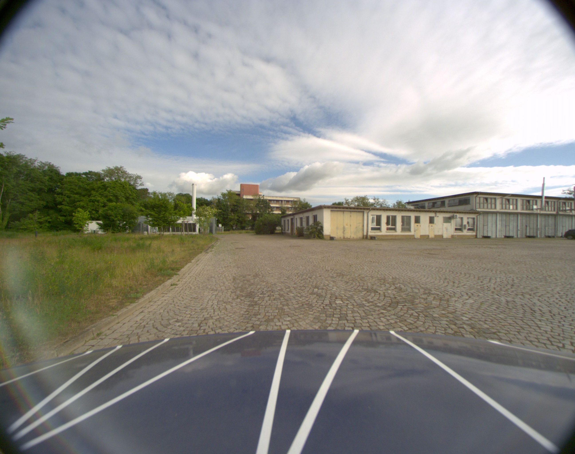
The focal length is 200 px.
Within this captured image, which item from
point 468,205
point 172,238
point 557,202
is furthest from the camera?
point 557,202

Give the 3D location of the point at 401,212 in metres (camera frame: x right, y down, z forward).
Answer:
(15.65, -2.40, 27.99)

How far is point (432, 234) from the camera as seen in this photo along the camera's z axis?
1159 inches

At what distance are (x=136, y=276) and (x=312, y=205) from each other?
2873 inches

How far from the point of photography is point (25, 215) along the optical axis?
47256mm

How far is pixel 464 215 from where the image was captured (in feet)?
102

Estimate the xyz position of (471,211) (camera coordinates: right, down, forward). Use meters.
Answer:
(27.61, -2.64, 30.50)

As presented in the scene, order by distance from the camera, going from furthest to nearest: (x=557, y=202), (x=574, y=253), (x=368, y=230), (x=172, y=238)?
1. (x=557, y=202)
2. (x=368, y=230)
3. (x=172, y=238)
4. (x=574, y=253)

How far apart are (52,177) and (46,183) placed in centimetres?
211

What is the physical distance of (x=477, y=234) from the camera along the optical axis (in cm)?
3164

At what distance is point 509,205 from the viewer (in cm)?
3424

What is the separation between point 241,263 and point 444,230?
32728 mm

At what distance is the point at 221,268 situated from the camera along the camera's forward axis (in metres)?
8.60

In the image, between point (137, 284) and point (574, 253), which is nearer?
point (137, 284)

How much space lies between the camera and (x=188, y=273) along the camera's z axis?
7751 mm

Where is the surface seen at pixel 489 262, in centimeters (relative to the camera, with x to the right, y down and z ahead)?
(914, 152, 921)

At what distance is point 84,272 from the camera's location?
5.60m

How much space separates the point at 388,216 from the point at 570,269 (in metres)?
20.5

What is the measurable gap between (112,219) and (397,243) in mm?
38774

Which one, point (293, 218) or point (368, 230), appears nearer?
point (368, 230)

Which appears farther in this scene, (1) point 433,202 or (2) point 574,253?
(1) point 433,202

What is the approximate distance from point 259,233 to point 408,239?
90.2ft

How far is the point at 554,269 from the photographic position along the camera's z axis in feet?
25.4
